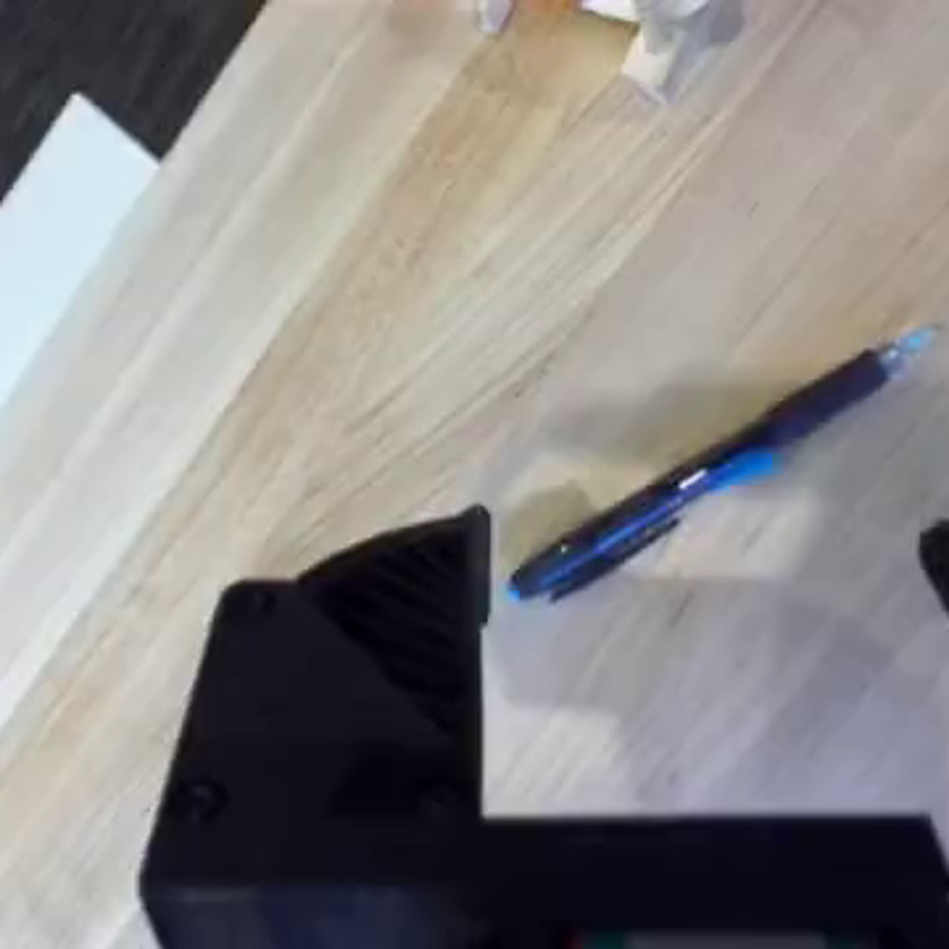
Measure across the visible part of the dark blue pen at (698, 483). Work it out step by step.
True size ≈ 14.4 cm
Endpoints: (517, 597), (931, 339)
Apparent size = √((931 − 517)² + (597 − 339)²) = 488 px
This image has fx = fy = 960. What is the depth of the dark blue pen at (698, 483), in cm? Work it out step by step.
Depth = focal length × true size ÷ apparent size = 960 × 14.4 ÷ 488 = 28.3 cm
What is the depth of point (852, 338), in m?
0.284
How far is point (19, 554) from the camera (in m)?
0.377
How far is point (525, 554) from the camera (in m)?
0.311
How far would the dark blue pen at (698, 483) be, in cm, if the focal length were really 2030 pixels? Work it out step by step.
Depth = focal length × true size ÷ apparent size = 2030 × 14.4 ÷ 488 = 59.9 cm
